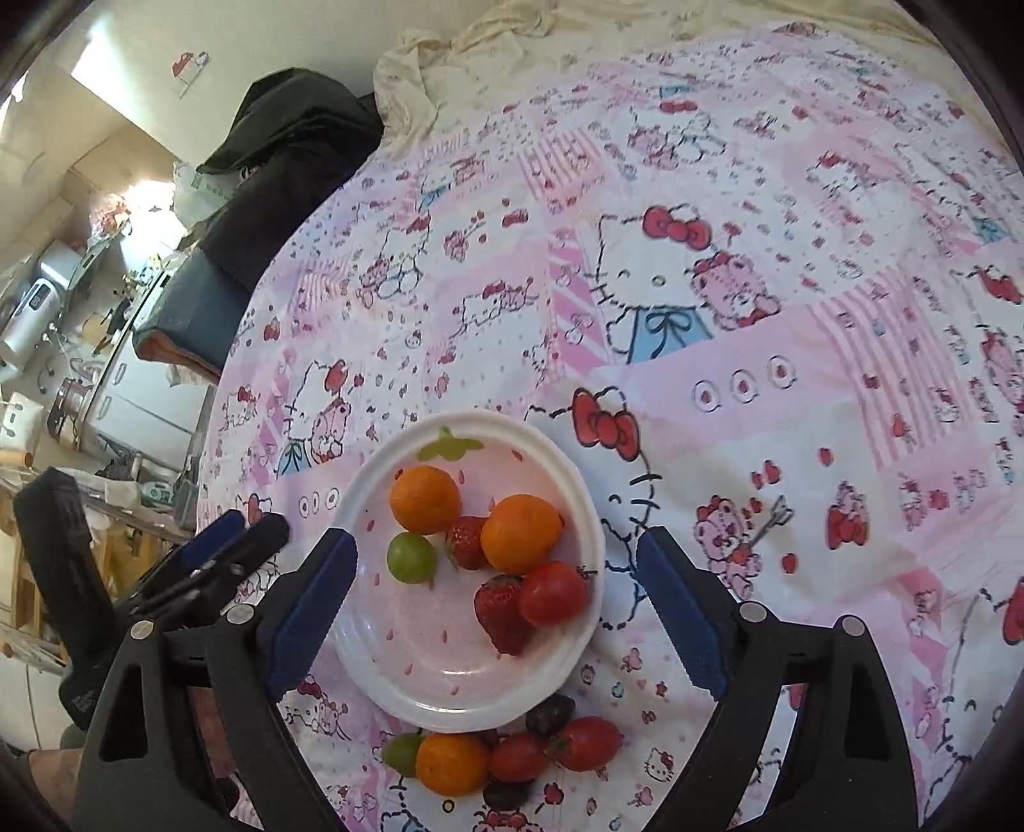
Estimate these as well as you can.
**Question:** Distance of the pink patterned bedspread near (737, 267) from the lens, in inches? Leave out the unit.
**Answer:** 7.7

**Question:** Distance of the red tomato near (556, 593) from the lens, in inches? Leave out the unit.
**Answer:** 6.6

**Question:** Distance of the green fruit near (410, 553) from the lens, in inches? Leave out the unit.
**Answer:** 9.1

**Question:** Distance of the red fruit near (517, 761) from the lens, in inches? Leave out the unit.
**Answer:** 5.7

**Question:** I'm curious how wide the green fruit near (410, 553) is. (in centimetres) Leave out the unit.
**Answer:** 3.2

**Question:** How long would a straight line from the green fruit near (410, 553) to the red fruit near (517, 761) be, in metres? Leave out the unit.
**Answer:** 0.140

